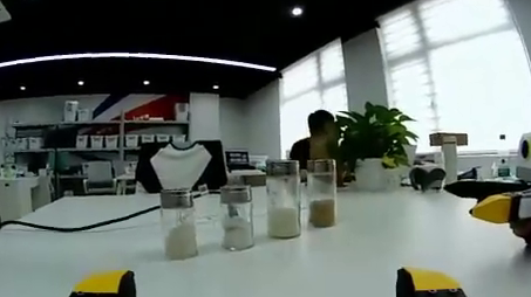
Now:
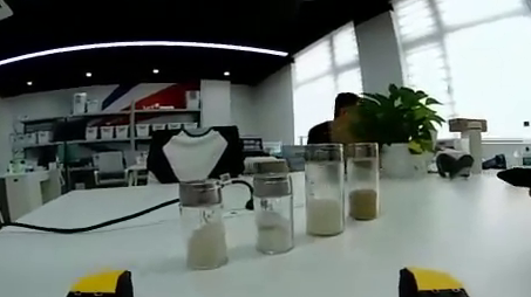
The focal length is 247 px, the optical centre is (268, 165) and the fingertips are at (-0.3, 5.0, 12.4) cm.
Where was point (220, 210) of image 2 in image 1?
[193, 213]
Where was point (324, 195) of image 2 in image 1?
[283, 204]
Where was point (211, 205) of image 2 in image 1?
[185, 208]
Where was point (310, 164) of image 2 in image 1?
[270, 178]
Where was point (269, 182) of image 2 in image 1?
[232, 192]
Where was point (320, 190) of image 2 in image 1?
[280, 199]
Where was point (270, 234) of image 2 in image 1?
[231, 233]
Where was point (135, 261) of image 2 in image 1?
[124, 254]
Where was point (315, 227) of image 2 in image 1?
[276, 231]
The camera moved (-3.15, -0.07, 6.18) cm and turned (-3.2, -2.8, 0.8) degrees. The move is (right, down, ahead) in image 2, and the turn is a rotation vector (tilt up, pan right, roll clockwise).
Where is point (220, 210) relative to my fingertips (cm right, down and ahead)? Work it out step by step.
Same point in image 1: (193, 213)
Lens distortion: too large to triangulate
Estimated depth: about 23.5 cm
Right of the camera = (x - centre x) * depth / focal length = (220 - 268) * 23.5 / 247 = -4.6 cm
Down from the camera = (y - centre y) * depth / focal length = (210 - 165) * 23.5 / 247 = 4.3 cm
From the fingertips = (right, down, depth) - fingertips = (-4.6, 4.3, 23.5) - (-0.3, 5.0, 12.4) = (-4.3, -0.7, 11.1) cm
Would the fingertips close on that exact spot? no
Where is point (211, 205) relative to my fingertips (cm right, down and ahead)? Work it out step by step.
Same point in image 1: (185, 208)
Lens distortion: too large to triangulate
Estimated depth: about 22.6 cm
Right of the camera = (x - centre x) * depth / focal length = (211 - 268) * 22.6 / 247 = -5.2 cm
Down from the camera = (y - centre y) * depth / focal length = (205 - 165) * 22.6 / 247 = 3.7 cm
From the fingertips = (right, down, depth) - fingertips = (-5.2, 3.7, 22.6) - (-0.3, 5.0, 12.4) = (-4.9, -1.3, 10.2) cm
Would the fingertips close on that exact spot? no
